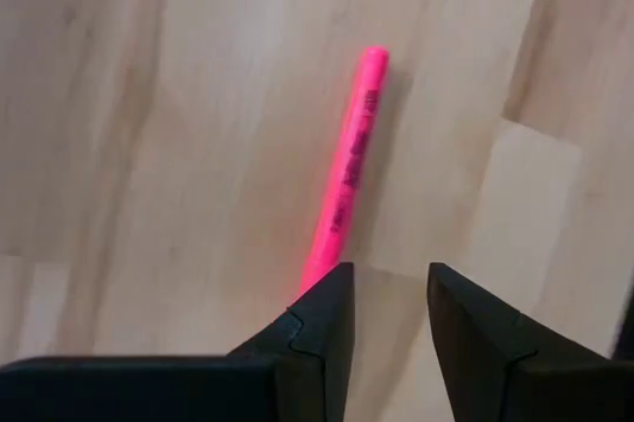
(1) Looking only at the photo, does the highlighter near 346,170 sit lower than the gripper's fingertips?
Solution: Nope
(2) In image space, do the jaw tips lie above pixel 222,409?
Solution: Yep
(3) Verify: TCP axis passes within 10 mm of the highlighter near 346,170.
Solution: Nope
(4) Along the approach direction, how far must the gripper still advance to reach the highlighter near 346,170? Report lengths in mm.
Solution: 38 mm
